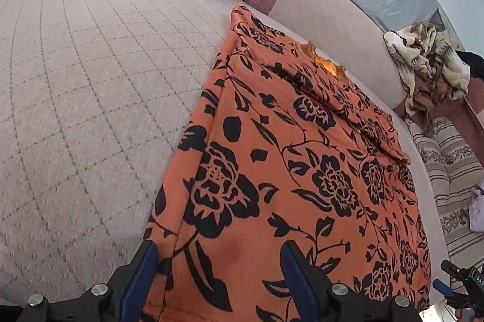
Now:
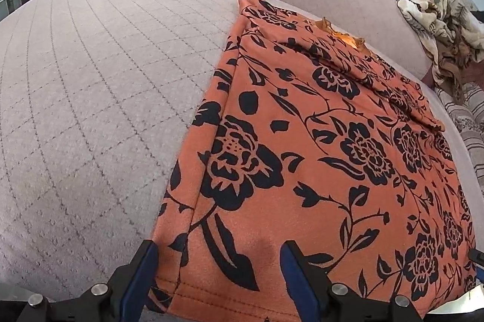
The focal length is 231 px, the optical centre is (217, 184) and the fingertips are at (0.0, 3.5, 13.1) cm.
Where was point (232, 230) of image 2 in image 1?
[211, 257]
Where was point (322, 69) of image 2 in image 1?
[303, 99]
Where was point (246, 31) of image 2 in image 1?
[236, 50]
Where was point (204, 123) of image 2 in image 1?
[190, 148]
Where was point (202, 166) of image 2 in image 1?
[186, 192]
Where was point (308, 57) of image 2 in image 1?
[291, 83]
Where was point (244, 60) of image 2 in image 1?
[231, 81]
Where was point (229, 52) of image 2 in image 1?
[217, 71]
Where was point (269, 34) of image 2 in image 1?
[257, 56]
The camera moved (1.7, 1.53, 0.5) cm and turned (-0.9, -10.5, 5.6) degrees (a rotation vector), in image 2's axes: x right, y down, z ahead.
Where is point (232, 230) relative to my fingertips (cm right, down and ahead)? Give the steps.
Same point in image 1: (211, 257)
Lens distortion: small
With the camera's turn undone = (211, 257) rotated by (0.9, 10.5, -5.6) degrees = (261, 252)
Disparity in x = 261 - 232 = 29 px
Pixels from centre = 261 - 217 = 44 px
Depth = (focal length * move right - pixels from centre * move ahead) / disparity = (231 * 1.7 - 44 * 0.5) / 29 = (392.7 - 22) / 29 = 370.7 / 29 = 12.8 cm
Right of the camera = (x - centre x) * depth / focal length = (232 - 217) * 12.8 / 231 = 0.8 cm
Down from the camera = (y - centre y) * depth / focal length = (230 - 184) * 12.8 / 231 = 2.5 cm
Offset = (right, down, depth) - fingertips = (0.8, 2.5, 12.8) - (0.0, 3.5, 13.1) = (0.8, -1.0, -0.3) cm
Is that point where the fingertips would close? yes
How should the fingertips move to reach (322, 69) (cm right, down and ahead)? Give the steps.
Same point in image 1: (303, 99)
Lens distortion: too large to triangulate
Depth: about 24.5 cm
Right of the camera: about 13.3 cm
Down from the camera: about -14.7 cm
Offset = (right, down, depth) - fingertips = (13.3, -14.7, 24.5) - (0.0, 3.5, 13.1) = (13.3, -18.2, 11.4) cm
Is that point where the fingertips would close? no
